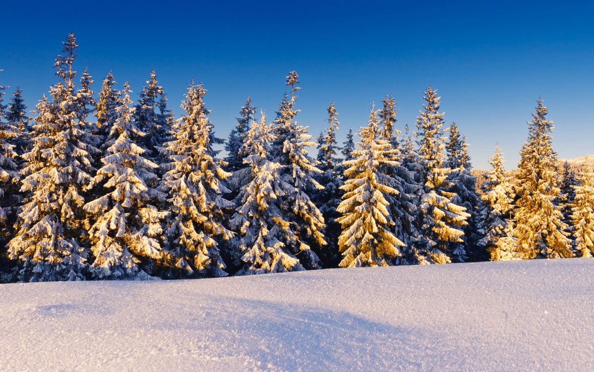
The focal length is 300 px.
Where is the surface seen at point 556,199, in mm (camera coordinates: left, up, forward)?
(-27917, -1447, 32656)

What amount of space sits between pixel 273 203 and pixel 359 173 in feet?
21.5

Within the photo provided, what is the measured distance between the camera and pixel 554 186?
1117 inches

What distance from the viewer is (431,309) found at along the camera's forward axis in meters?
7.06

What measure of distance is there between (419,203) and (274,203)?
1168 centimetres

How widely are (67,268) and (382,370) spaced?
59.0ft

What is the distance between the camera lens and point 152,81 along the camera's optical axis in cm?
2597

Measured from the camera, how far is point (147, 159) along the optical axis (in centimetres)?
1902

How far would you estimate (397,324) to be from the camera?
6258 mm

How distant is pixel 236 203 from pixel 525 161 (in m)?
28.2

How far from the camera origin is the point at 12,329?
5.37 metres

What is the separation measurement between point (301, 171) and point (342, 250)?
6.05m

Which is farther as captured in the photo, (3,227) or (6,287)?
(3,227)

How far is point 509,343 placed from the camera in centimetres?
523

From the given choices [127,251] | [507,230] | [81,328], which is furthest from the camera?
[507,230]

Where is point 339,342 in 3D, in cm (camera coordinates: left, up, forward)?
(-72, -264, 515)

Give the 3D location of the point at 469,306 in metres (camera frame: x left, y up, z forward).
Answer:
(-4.03, -2.81, 7.09)

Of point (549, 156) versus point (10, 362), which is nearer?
point (10, 362)

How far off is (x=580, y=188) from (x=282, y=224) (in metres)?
29.6

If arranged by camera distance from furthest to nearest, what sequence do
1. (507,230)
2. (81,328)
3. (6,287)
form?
(507,230)
(6,287)
(81,328)

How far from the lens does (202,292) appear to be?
29.5ft

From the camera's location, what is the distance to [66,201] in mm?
16391

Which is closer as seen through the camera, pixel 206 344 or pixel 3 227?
pixel 206 344
